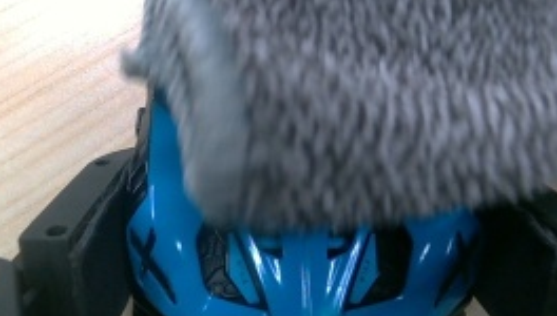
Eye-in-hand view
Check whether the spot at x=64, y=167 lies at a greater depth than the spot at x=146, y=312.
yes
So how far away from us is the spot at x=501, y=249 in this picture?
76mm
Based on this photo, what's the distance between the spot at x=216, y=272 and the spot at x=24, y=102?
84mm
Can you tell me whether the spot at x=304, y=285 or the spot at x=24, y=102 is closer to the camera?
the spot at x=304, y=285
distance camera the spot at x=427, y=253
74mm
Find the distance between the spot at x=216, y=272 and the camera.
72mm
